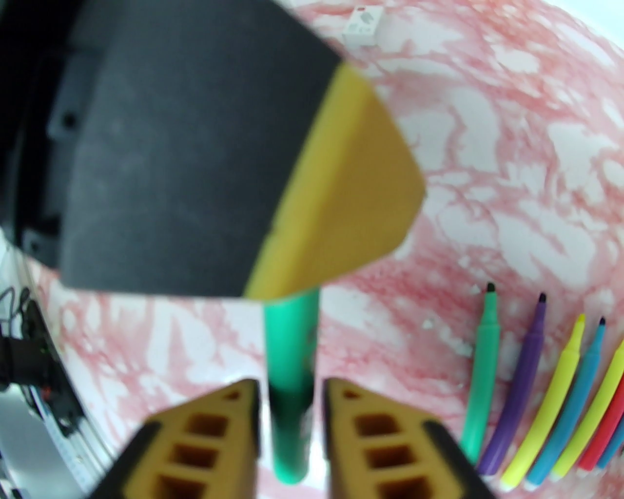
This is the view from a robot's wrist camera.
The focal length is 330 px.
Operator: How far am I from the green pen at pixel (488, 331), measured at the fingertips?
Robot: about 12.7 cm
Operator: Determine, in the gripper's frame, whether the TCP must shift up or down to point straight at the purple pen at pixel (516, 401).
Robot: down
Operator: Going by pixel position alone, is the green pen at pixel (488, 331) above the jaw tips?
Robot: yes
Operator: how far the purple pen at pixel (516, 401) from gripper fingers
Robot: about 14.5 cm
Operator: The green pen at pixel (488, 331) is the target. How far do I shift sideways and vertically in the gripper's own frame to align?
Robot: right by 11.0 cm, down by 3.4 cm
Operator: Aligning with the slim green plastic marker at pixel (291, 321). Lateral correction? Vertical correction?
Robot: left by 0.2 cm, up by 3.0 cm
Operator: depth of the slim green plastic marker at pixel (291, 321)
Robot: about 7.9 cm
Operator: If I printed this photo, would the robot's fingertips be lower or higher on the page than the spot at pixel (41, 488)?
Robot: higher
